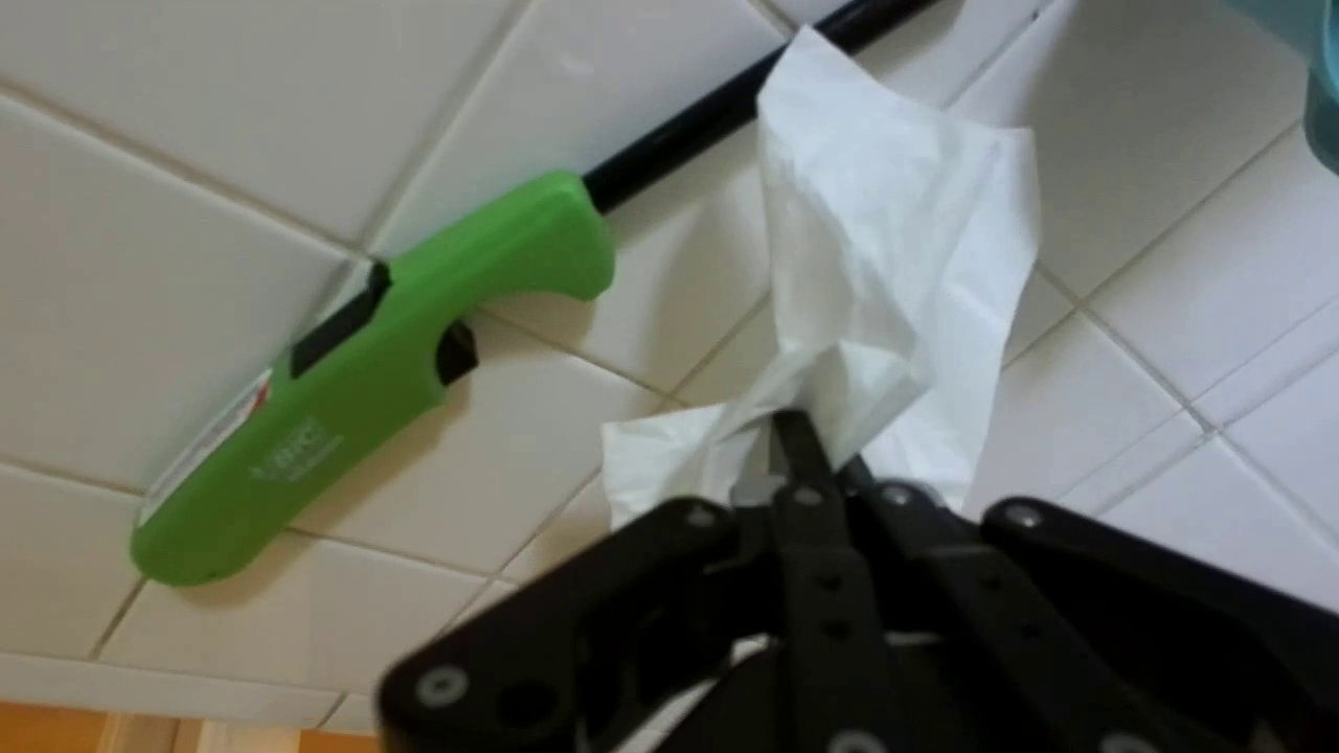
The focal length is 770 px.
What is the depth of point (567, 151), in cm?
19.5
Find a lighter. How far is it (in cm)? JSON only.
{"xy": [513, 234], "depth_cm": 18.9}
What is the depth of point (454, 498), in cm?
27.2
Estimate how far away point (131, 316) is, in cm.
19.8
